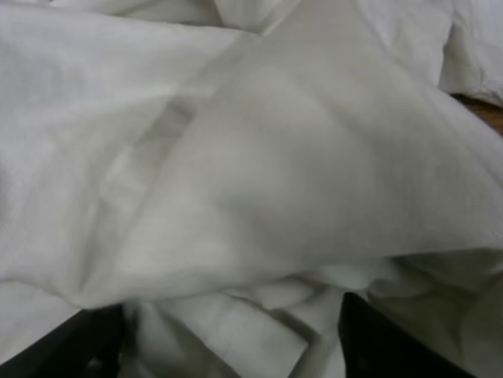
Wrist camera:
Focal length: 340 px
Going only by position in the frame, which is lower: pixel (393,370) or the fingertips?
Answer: pixel (393,370)
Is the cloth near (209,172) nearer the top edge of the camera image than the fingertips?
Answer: yes
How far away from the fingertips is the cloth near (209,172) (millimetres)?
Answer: ~43 millimetres
